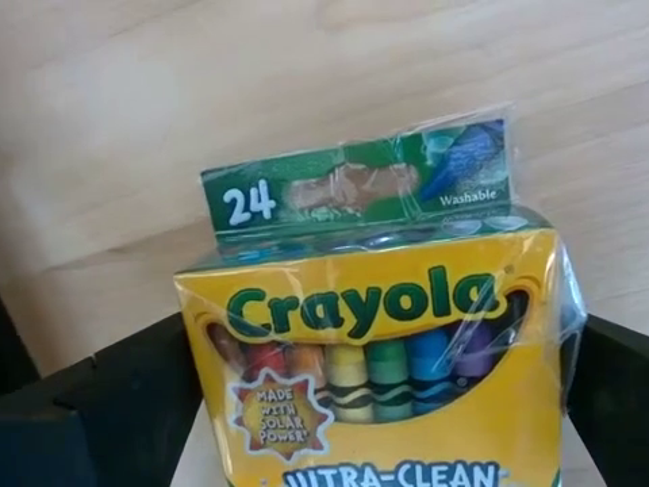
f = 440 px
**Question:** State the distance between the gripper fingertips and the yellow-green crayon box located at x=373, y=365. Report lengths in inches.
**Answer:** 1.1 inches

